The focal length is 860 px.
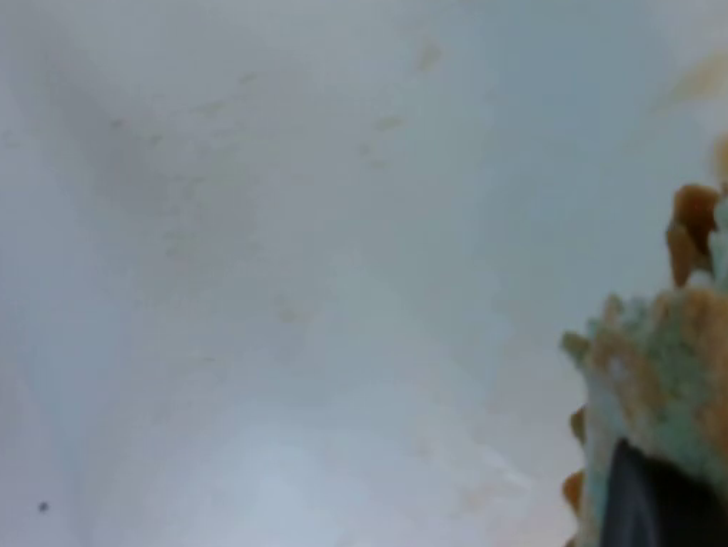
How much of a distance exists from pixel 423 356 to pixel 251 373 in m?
0.07

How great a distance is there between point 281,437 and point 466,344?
0.08 m

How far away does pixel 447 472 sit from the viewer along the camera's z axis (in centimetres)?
25.7

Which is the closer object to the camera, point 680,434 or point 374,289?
point 680,434

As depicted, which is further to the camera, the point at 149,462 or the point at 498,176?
the point at 149,462

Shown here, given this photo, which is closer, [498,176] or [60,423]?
[498,176]

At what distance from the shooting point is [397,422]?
26.8 cm

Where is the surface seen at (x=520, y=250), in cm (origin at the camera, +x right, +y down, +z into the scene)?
(4.5, -0.7, 25.1)

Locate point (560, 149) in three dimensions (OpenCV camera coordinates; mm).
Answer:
(56, -35, 247)

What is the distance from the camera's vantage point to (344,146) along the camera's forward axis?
0.29 meters

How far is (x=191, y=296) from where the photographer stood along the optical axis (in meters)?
0.33

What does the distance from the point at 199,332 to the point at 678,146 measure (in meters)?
0.18

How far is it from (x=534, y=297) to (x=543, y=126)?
5.0 centimetres

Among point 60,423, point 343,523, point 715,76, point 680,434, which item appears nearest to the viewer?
point 680,434

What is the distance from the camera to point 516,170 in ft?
0.83

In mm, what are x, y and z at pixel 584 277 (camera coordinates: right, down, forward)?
(60, 1, 238)

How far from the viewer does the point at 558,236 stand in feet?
0.80

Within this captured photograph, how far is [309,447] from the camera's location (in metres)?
0.29

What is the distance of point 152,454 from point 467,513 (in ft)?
0.45

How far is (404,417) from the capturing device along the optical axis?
26.7 centimetres

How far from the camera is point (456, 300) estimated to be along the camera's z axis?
0.26 m

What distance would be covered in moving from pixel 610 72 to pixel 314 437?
0.479ft

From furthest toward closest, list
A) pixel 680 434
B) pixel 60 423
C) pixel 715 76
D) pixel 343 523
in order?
pixel 60 423, pixel 343 523, pixel 715 76, pixel 680 434
